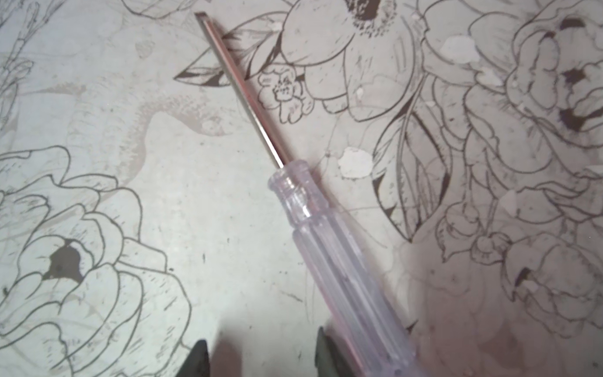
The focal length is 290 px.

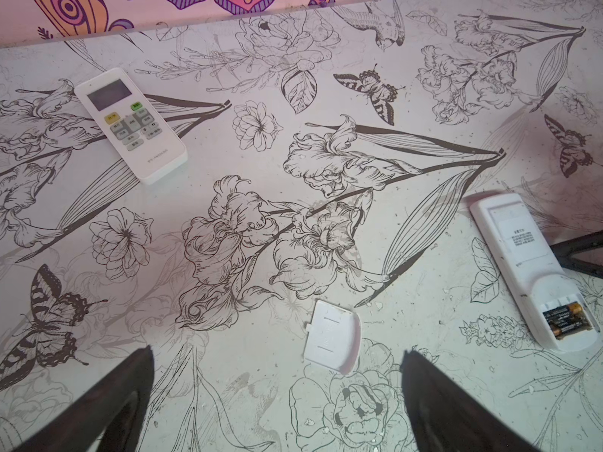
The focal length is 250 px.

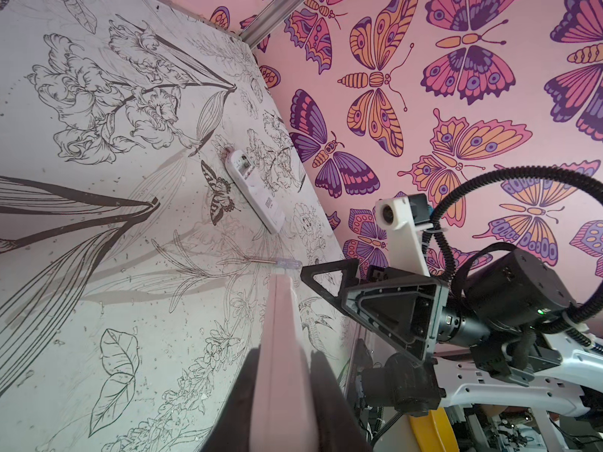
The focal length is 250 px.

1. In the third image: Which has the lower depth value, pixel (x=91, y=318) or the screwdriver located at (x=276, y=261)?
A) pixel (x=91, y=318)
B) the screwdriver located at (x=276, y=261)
A
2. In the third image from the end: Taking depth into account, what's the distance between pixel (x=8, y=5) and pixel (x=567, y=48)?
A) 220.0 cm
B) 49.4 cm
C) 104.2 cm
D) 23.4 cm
D
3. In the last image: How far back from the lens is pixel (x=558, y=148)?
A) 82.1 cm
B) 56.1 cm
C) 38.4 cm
B
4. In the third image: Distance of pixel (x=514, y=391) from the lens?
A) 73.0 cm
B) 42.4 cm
B
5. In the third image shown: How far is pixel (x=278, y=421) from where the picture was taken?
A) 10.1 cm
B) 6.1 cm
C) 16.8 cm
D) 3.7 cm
B
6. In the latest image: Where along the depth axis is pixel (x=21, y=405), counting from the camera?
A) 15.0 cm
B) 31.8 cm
A
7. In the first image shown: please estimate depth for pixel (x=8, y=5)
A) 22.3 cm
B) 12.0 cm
B
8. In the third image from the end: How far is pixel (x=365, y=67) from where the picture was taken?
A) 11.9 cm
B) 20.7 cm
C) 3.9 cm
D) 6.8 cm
A
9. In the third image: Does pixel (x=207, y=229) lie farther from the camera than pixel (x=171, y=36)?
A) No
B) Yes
A
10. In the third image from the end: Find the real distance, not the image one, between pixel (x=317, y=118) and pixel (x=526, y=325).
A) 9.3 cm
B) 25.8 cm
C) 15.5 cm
A
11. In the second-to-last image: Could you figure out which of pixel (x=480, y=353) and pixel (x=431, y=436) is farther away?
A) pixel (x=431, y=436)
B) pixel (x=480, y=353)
B
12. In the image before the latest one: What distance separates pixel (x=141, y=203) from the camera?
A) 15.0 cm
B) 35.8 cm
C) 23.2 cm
C
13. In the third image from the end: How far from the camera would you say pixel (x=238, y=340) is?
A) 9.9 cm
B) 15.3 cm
A
